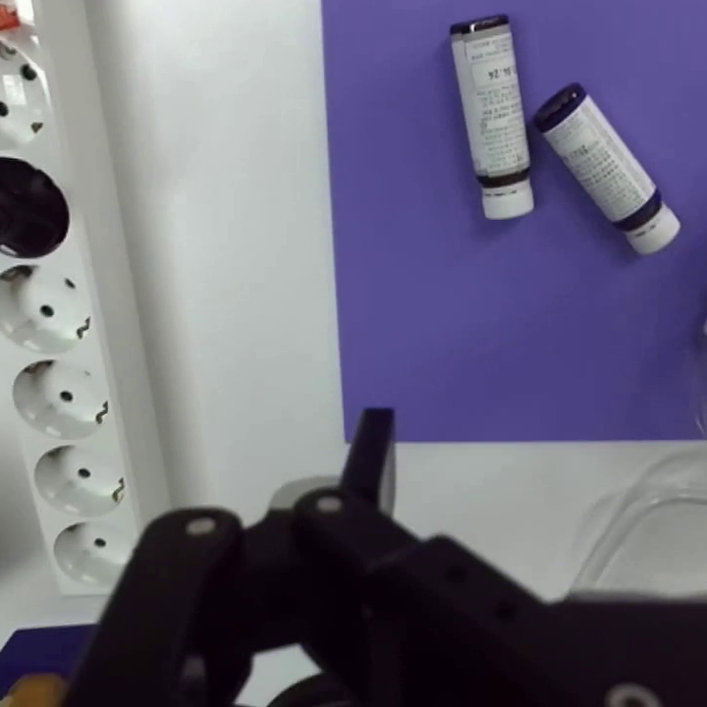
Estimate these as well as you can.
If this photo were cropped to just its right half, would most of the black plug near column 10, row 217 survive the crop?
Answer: no
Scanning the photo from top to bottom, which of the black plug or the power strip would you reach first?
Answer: the power strip
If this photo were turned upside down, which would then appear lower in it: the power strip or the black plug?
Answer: the power strip
